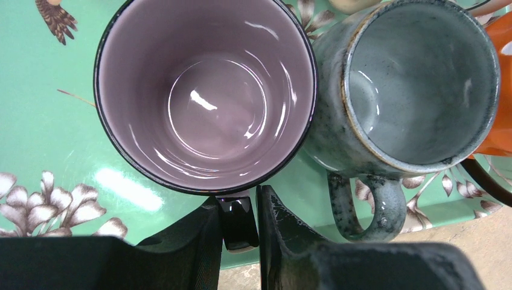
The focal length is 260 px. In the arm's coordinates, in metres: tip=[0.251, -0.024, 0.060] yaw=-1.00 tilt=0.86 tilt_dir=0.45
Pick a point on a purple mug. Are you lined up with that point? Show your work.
Purple mug: at (205, 90)
Spot straight below the gripper: (246, 191)
Error right in the image ≈ -0.023 m
Error up in the image ≈ 0.055 m
Image right, in the arm's axes = (cos(yaw), sin(yaw)) = (cos(-1.00), sin(-1.00)) = (0.540, -0.841)
Image up, in the arm's axes = (-sin(yaw), cos(yaw)) = (0.841, 0.540)
Move = error right × image right + error up × image up = -0.023 × (0.540, -0.841) + 0.055 × (0.841, 0.540) = (0.034, 0.049) m
Target = tip + move = (0.251, -0.024) + (0.034, 0.049) = (0.285, 0.025) m
Length of the move = √(0.034² + 0.049²) = 0.060 m
Lined up (within 0.02 m)? 0.060 ≥ 0.02, so no
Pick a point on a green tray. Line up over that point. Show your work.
Green tray: at (36, 78)
Spot straight below the gripper: (246, 191)
Error right in the image ≈ -0.138 m
Error up in the image ≈ 0.072 m
Image right, in the arm's axes = (cos(yaw), sin(yaw)) = (cos(-1.00), sin(-1.00)) = (0.540, -0.841)
Image up, in the arm's axes = (-sin(yaw), cos(yaw)) = (0.841, 0.540)
Move = error right × image right + error up × image up = -0.138 × (0.540, -0.841) + 0.072 × (0.841, 0.540) = (-0.014, 0.155) m
Target = tip + move = (0.251, -0.024) + (-0.014, 0.155) = (0.237, 0.131) m
Length of the move = √((-0.014)² + 0.155²) = 0.156 m
Lined up already (within 0.02 m)? 0.156 ≥ 0.02, so no
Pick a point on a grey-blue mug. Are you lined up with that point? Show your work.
Grey-blue mug: at (423, 84)
Spot straight below the gripper: (246, 191)
Error right in the image ≈ 0.107 m
Error up in the image ≈ 0.063 m
Image right, in the arm's axes = (cos(yaw), sin(yaw)) = (cos(-1.00), sin(-1.00)) = (0.540, -0.841)
Image up, in the arm's axes = (-sin(yaw), cos(yaw)) = (0.841, 0.540)
Move = error right × image right + error up × image up = 0.107 × (0.540, -0.841) + 0.063 × (0.841, 0.540) = (0.111, -0.056) m
Target = tip + move = (0.251, -0.024) + (0.111, -0.056) = (0.362, -0.080) m
Length of the move = √(0.111² + (-0.056)²) = 0.124 m
Lined up (within 0.02 m)? 0.124 ≥ 0.02, so no
